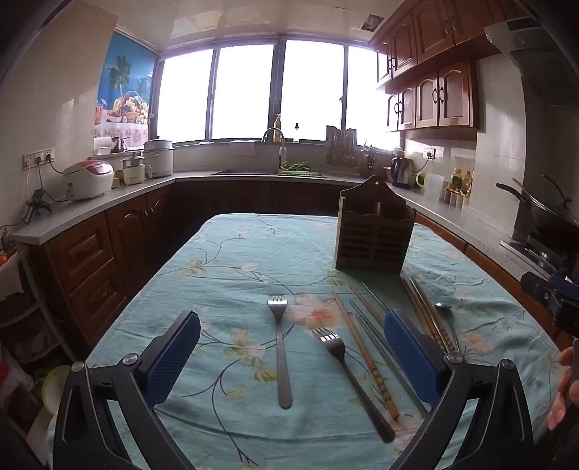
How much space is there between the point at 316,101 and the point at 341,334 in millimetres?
2025

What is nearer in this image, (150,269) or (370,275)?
(370,275)

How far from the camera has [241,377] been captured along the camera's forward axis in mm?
211

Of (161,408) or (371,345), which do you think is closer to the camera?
(161,408)

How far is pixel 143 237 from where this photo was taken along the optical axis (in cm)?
101.8

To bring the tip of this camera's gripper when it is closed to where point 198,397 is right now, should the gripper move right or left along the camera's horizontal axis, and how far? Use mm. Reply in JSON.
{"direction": "left", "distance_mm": 89}

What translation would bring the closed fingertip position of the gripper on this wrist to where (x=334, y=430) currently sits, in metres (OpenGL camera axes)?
(0.038, -0.125, -0.018)

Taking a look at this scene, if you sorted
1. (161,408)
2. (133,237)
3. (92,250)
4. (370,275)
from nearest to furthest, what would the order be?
(161,408), (370,275), (92,250), (133,237)

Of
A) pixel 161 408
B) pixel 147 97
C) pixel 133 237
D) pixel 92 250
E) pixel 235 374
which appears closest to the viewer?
pixel 161 408

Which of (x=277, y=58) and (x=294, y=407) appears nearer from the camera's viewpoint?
(x=294, y=407)

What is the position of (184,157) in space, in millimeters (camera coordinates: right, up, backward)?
(-988, 816, -1898)

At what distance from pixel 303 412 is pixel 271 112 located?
210.6cm

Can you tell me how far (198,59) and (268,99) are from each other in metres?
0.92

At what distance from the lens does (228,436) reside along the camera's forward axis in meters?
0.14

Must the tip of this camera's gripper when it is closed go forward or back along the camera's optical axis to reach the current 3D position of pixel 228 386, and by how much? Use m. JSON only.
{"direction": "forward", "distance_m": 0.067}

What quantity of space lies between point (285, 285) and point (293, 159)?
1.66m

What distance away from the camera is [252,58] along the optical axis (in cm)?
163.5

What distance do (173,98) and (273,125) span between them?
1090mm

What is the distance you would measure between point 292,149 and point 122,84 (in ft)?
5.24

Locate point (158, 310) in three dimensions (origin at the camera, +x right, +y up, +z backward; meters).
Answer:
(-0.199, -0.099, -0.301)

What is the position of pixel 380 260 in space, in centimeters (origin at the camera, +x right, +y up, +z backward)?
(18.4, -3.2, -44.6)

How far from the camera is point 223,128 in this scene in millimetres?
1857

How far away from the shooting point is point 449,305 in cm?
34.4

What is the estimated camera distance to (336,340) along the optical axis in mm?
273

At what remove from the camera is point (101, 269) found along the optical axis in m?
0.72

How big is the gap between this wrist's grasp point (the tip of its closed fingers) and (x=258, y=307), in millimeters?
223

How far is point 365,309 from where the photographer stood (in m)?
0.35
